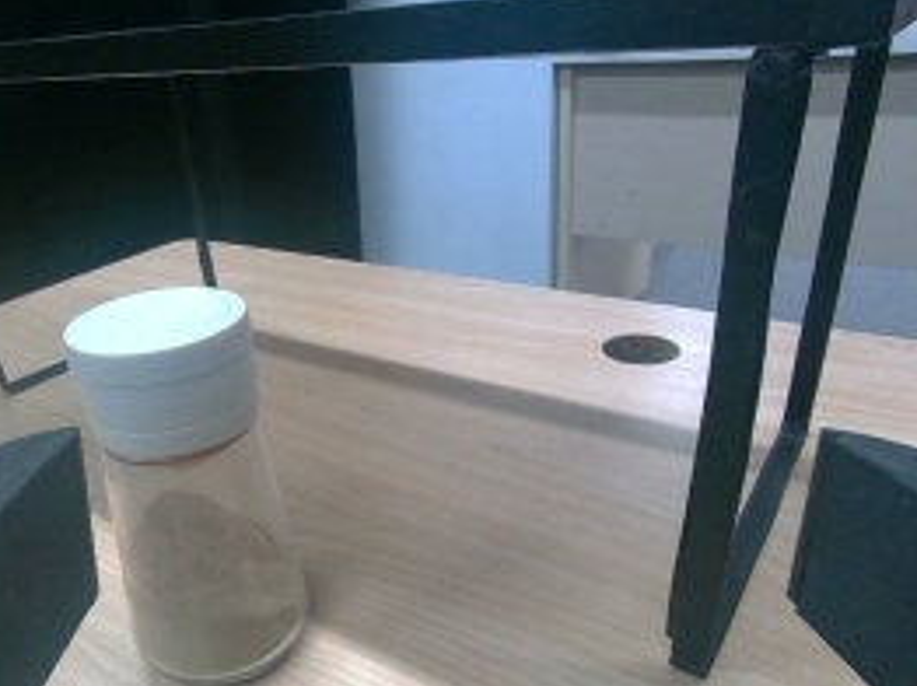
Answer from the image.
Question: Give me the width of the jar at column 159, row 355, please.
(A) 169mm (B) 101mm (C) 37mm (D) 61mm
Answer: (D) 61mm

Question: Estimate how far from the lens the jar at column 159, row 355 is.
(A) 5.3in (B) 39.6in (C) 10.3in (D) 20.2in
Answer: (C) 10.3in

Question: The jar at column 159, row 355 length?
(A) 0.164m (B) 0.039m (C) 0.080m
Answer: (A) 0.164m

